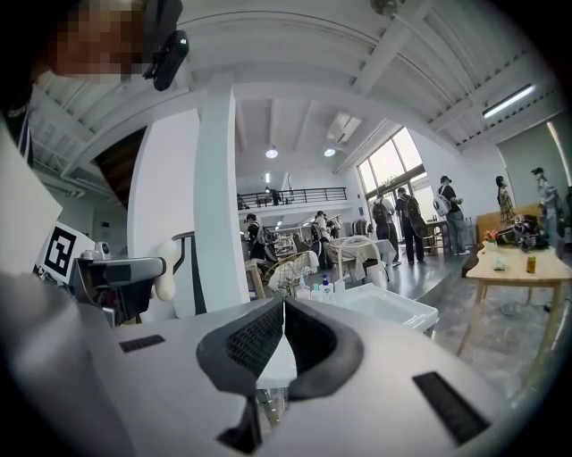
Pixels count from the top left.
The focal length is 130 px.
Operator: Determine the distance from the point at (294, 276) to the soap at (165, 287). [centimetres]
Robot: 111.5
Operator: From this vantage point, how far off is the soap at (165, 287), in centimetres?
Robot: 13.2
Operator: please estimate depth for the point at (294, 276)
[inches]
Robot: 46.1
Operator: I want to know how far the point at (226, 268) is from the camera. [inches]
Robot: 25.3
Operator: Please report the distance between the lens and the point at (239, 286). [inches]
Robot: 25.9
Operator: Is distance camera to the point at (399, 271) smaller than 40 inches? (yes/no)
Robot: No
